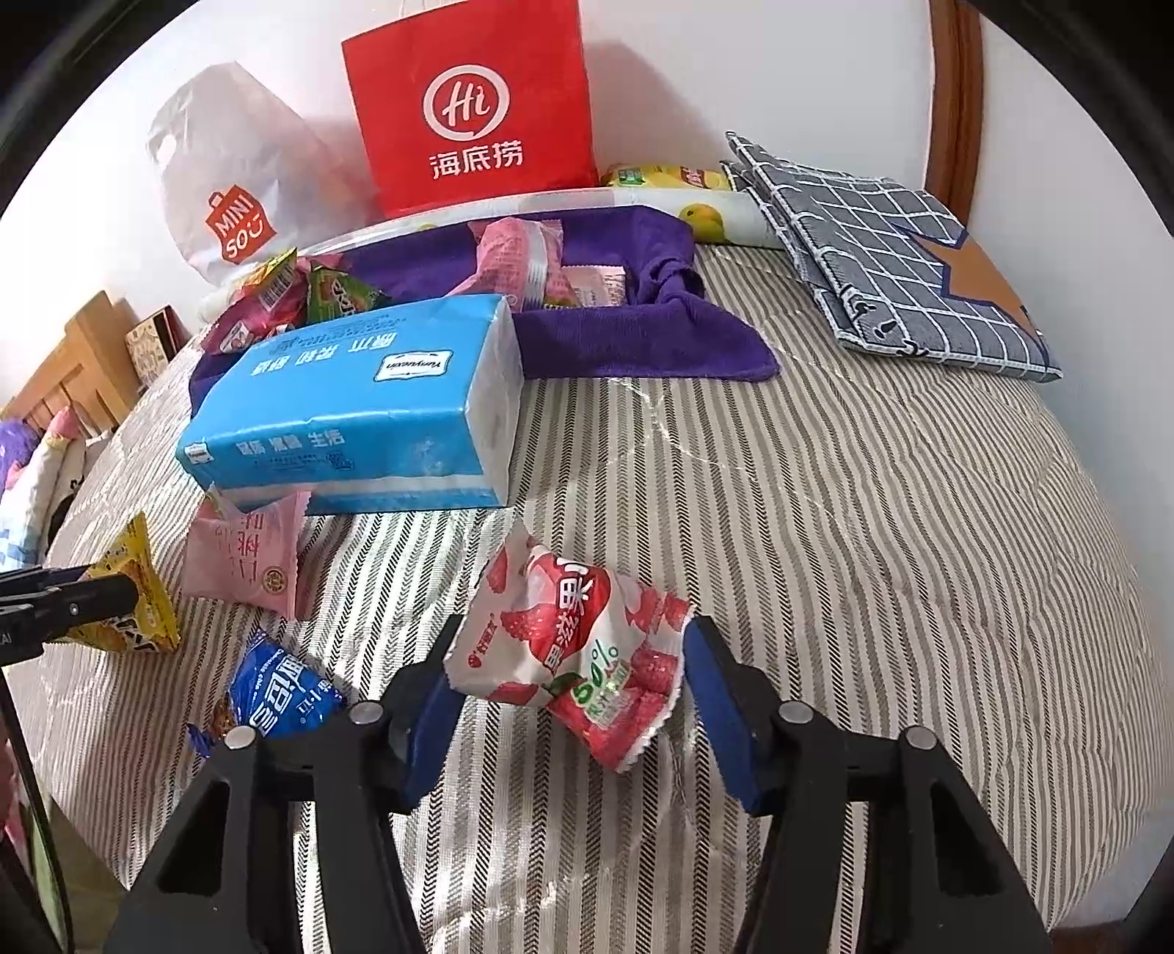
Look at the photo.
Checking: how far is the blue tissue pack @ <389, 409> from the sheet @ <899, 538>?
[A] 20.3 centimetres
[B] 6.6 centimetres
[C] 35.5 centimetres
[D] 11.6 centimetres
A
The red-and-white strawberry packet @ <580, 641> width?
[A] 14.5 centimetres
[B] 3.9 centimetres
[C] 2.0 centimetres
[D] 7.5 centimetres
B
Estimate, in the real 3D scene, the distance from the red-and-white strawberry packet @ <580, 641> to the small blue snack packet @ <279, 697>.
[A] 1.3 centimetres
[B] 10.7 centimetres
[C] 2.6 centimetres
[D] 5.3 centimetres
B
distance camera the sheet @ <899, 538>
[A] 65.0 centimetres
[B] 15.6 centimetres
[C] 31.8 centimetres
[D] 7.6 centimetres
B
